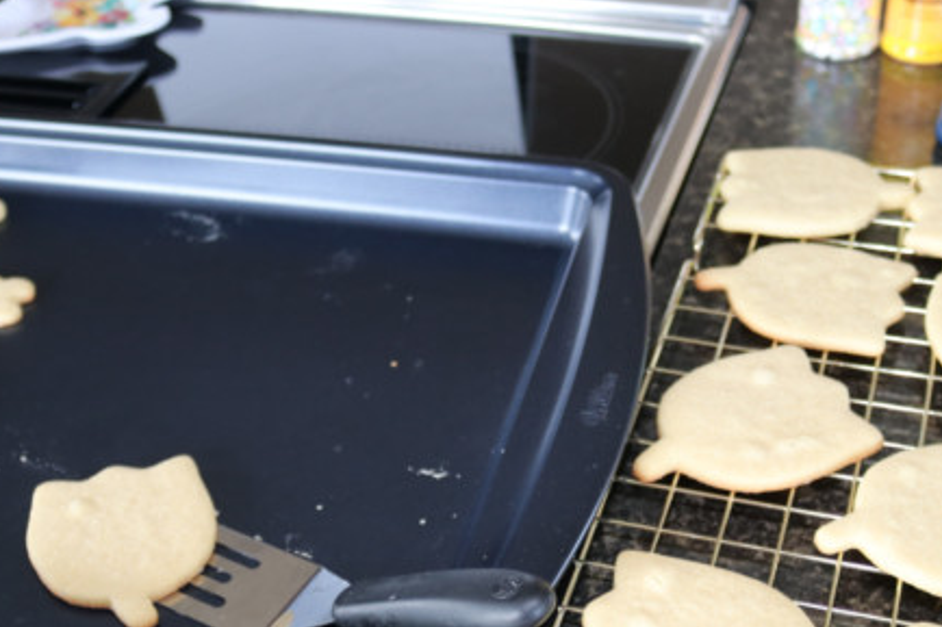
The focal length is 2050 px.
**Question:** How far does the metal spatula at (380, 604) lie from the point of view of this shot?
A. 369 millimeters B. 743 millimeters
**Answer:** B

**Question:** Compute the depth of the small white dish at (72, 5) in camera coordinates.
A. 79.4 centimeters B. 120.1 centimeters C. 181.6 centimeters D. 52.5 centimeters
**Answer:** B

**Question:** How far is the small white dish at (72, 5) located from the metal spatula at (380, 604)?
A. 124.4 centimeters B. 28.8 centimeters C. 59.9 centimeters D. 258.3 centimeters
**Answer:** C

